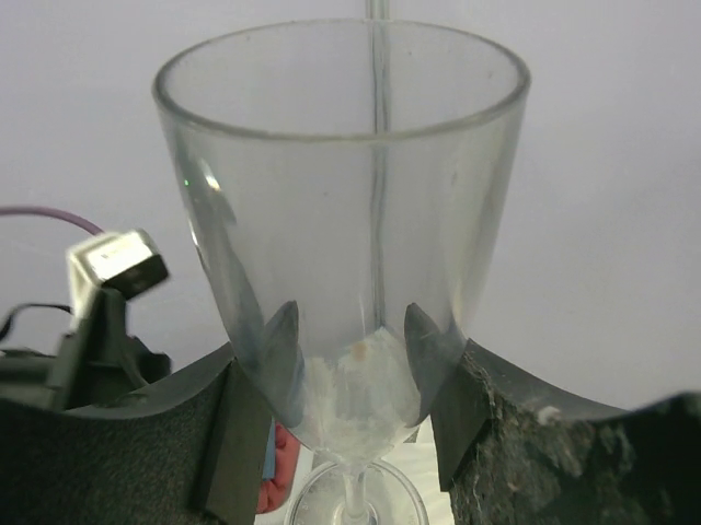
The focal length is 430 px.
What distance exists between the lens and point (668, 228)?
0.509 metres

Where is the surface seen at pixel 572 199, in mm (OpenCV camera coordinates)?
(303, -94, 592)

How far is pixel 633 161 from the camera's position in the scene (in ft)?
1.706

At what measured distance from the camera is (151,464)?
0.187ft

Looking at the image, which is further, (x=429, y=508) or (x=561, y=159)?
(x=561, y=159)

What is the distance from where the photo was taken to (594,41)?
1.704 ft

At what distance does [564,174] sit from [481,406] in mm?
595

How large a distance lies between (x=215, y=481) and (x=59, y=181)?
627 mm

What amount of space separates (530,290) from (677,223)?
0.227m

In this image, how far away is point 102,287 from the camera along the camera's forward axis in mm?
258

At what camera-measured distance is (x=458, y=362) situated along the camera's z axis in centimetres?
10.2

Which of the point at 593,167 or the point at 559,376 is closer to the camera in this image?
the point at 593,167

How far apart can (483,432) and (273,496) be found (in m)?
0.515

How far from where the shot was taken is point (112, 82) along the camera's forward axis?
1.852 ft

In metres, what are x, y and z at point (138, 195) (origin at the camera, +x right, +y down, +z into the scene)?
(-0.312, -0.105, 0.616)

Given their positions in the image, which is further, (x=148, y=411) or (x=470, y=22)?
(x=470, y=22)

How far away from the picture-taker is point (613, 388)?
24.39 inches
